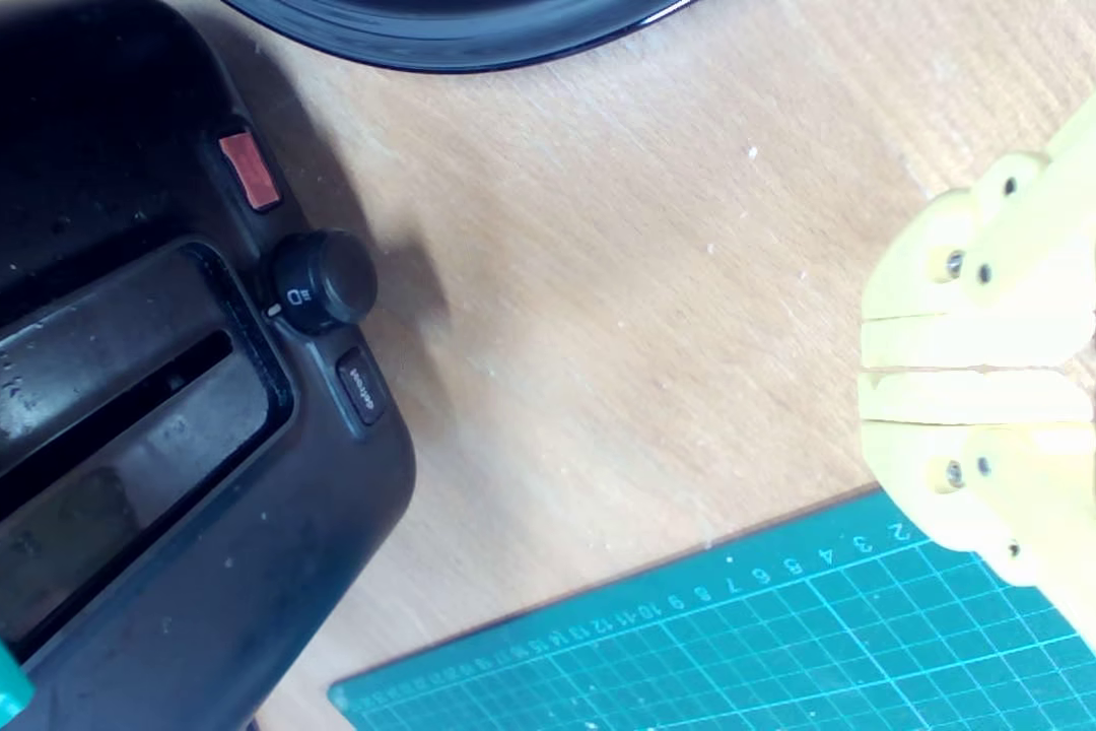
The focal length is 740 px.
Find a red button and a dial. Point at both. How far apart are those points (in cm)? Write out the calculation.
Red button: pixel (251, 171), depth ≈ 26.1 cm
Dial: pixel (323, 282), depth ≈ 25.1 cm
Difference across the image ≈ 4.8 cm
Depth difference = 26.1 - 25.1 = 1.0 cm
Straight-line distance = √(difference across the image² + depth difference²) = √(4.8² + 1.0²) = 4.9 cm
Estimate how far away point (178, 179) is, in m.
0.236
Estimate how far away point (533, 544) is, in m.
0.377
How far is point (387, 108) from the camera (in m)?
0.300
